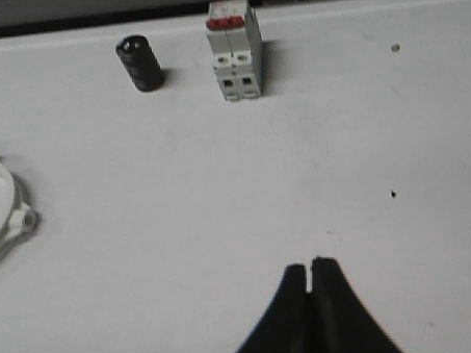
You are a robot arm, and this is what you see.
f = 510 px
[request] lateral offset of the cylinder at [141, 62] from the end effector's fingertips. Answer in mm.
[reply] 159 mm left.
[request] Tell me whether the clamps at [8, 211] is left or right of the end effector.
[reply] Left.
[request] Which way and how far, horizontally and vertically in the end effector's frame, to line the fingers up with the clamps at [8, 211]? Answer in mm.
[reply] 240 mm left, then 109 mm down.
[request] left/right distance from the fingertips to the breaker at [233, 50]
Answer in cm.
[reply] 7.1 cm left.
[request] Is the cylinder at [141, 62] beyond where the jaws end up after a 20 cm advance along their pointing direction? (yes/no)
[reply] Yes.
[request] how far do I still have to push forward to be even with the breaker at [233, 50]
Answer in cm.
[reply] 36.1 cm.
